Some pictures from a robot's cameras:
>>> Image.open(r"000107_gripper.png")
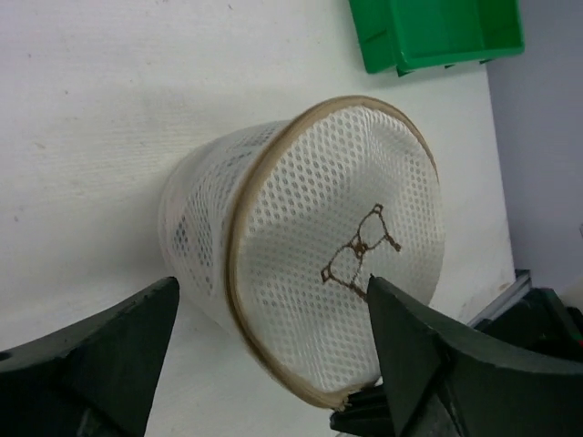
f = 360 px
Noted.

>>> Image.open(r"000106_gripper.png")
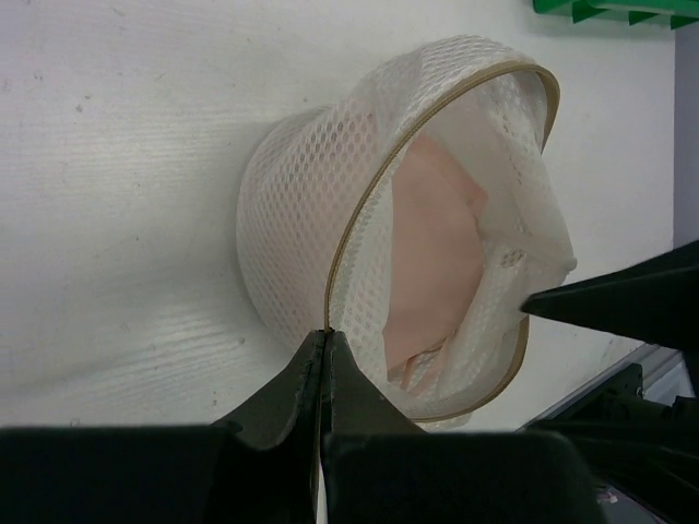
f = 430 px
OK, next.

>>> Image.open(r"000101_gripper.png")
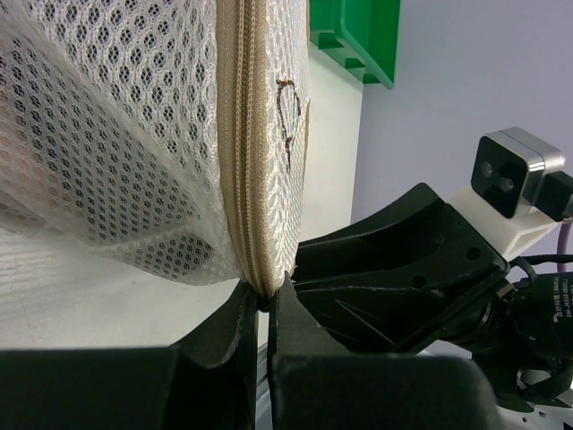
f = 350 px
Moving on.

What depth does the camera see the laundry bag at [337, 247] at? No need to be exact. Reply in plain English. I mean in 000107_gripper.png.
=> 197 millimeters.
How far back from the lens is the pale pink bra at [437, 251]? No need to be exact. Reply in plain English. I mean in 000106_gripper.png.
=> 227 millimeters, roughly.
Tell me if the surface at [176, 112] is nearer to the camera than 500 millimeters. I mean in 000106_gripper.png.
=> yes
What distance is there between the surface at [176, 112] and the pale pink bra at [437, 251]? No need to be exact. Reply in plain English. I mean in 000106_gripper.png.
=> That's roughly 152 millimeters.
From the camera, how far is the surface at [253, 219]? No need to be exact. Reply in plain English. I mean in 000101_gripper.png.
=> Looks like 107 millimeters.
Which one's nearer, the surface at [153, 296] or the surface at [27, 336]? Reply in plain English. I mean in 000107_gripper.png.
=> It's the surface at [153, 296].
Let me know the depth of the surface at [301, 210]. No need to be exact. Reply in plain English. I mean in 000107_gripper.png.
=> It's roughly 179 millimeters from the lens.
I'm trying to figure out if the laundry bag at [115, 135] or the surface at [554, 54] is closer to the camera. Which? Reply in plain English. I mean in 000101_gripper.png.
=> The laundry bag at [115, 135] is closest.
